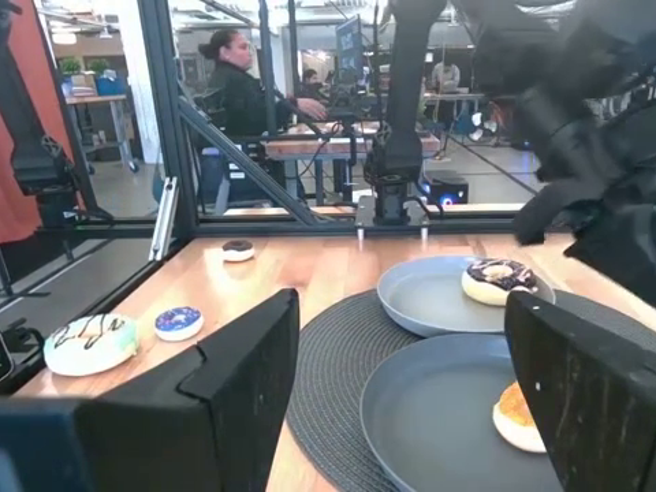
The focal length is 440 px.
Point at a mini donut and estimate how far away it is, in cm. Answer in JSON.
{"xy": [492, 278], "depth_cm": 50.5}
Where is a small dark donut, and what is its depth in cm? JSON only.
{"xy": [520, 279], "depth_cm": 50.1}
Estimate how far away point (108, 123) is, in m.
3.75
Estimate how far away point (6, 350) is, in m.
0.39
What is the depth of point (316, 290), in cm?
56.5
